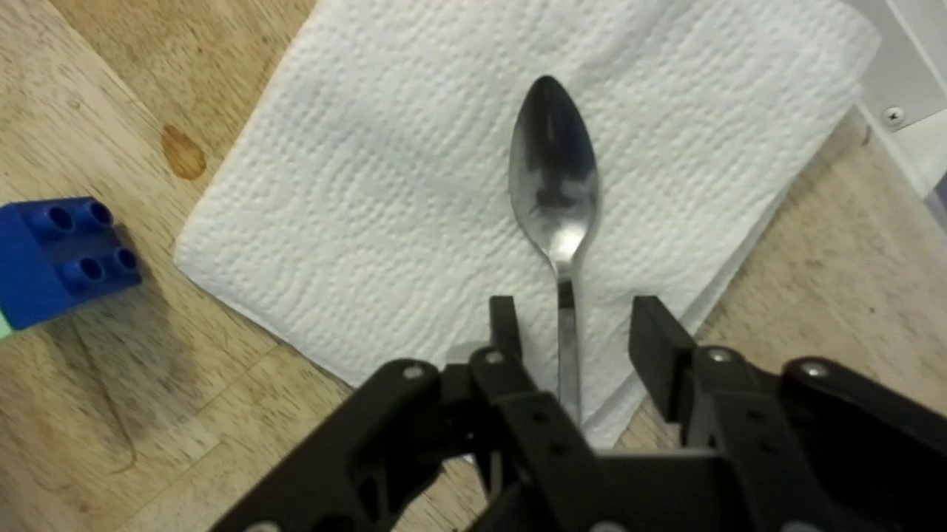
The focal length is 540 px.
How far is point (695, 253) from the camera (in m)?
0.17
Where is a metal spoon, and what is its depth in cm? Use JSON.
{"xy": [554, 177], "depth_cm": 15.8}
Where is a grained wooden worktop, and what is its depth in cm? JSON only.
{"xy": [223, 428], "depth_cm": 19.3}
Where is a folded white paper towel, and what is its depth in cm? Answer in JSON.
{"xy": [355, 185], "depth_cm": 17.1}
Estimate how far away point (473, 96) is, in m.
0.16
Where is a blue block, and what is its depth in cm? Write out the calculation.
Location: (66, 259)
Edges: (62, 199), (72, 310)
Apparent size = sqrt((72 - 62)^2 + (310 - 199)^2) = 111 px
Actual size: about 3.3 cm
Distance from the camera = focal length * actual size / apparent size = 540 * 3.3 / 111 = 16.1 cm
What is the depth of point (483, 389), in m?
0.11
